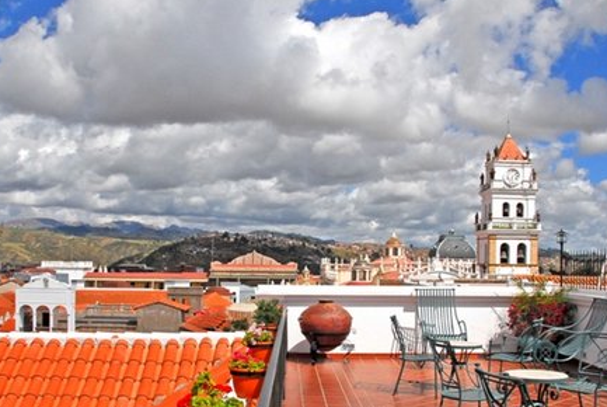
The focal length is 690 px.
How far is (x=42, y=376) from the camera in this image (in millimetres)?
8081

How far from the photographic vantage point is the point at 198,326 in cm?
4568

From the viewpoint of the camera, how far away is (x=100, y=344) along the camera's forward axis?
29.0 feet

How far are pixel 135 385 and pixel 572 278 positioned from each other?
7.02 meters

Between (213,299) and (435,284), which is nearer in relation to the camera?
(435,284)

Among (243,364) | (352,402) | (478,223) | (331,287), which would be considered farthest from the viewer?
(478,223)

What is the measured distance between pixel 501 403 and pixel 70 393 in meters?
5.33

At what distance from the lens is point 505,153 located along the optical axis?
78001mm

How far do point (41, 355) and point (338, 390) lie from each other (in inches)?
148

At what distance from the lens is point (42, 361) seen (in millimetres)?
8446

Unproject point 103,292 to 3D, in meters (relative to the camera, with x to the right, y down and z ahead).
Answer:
(-19.98, 8.89, 68.59)

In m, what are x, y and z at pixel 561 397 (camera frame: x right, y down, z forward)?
(2.91, 2.19, 7.74)

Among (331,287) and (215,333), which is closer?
(215,333)

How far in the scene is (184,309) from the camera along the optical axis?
192 ft

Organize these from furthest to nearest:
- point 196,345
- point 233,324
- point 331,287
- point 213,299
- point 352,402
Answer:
point 213,299, point 233,324, point 331,287, point 196,345, point 352,402

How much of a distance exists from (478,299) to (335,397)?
420cm

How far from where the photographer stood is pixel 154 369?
8275mm

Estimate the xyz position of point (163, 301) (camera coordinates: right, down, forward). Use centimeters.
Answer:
(-1227, 855, 6023)

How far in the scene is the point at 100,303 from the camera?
61621 millimetres

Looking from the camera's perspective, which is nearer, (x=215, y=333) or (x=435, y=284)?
(x=215, y=333)

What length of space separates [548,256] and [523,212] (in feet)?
222

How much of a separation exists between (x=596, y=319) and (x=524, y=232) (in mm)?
68262

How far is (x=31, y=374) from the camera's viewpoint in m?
8.15
